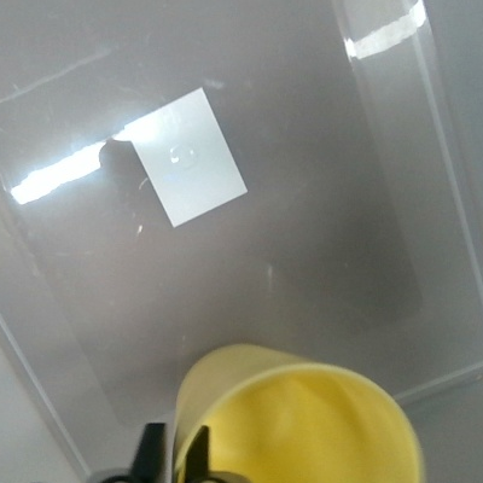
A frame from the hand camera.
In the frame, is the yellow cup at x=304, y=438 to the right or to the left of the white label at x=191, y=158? right
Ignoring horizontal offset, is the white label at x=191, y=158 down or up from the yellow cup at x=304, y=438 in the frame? up
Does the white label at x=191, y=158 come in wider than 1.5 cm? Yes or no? Yes
